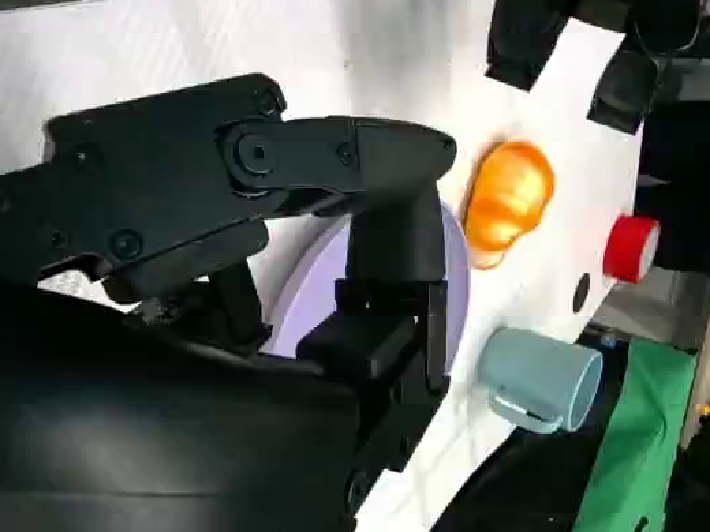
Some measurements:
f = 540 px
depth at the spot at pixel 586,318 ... 74 cm.
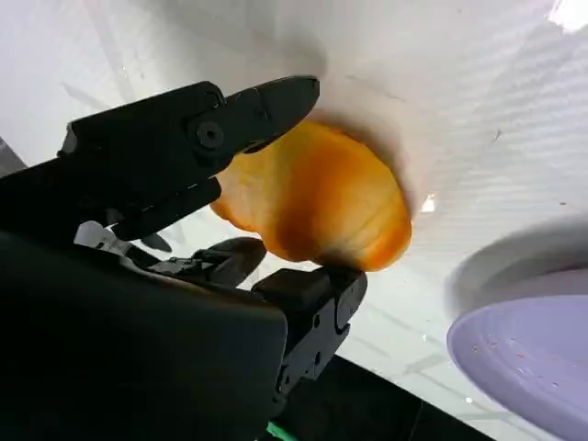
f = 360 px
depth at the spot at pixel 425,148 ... 14 cm.
